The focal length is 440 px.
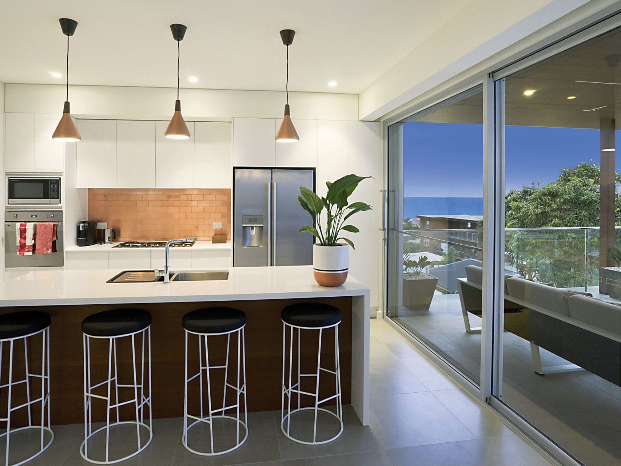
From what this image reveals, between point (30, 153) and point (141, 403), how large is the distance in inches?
126

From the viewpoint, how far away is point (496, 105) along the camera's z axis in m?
3.00

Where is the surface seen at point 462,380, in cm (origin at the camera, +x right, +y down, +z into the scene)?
(118, 115, 343)

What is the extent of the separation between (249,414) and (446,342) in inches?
73.3

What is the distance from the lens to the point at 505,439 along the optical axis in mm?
2607

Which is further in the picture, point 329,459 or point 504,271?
point 504,271

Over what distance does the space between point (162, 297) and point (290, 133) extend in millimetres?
1532

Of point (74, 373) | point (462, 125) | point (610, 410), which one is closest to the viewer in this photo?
point (610, 410)

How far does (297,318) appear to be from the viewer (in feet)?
8.49

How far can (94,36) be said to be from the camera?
10.6 feet

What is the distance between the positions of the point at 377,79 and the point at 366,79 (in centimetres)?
11

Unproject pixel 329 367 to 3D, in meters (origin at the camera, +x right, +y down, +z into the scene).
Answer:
(0.13, 0.93, 3.04)

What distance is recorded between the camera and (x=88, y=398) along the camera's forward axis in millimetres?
2507

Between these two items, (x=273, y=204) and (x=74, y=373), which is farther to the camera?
(x=273, y=204)

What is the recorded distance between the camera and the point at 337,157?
5000 millimetres

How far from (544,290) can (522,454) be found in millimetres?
921

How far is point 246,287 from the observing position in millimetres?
2730

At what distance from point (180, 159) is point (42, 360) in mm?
2913

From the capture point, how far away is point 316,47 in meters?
3.52

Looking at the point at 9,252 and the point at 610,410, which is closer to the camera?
the point at 610,410

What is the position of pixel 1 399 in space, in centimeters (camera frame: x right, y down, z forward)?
(-192, 103, 267)

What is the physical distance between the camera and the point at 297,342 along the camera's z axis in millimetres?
2987

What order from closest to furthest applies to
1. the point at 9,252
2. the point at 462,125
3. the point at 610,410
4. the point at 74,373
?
the point at 610,410
the point at 74,373
the point at 462,125
the point at 9,252
